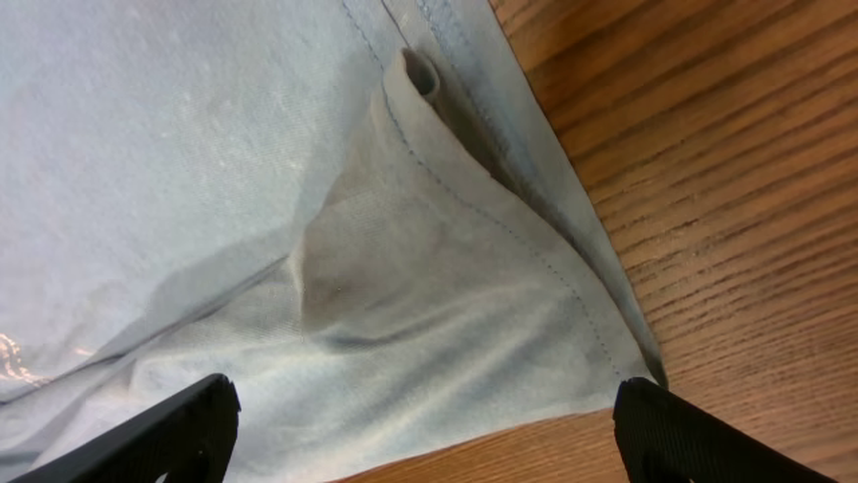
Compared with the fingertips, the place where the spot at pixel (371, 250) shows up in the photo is higher.
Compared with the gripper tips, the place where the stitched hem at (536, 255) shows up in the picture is higher.
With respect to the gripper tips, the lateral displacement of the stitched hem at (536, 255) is 3.4 cm to the right.
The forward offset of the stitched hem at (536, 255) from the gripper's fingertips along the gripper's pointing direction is 4.7 cm.
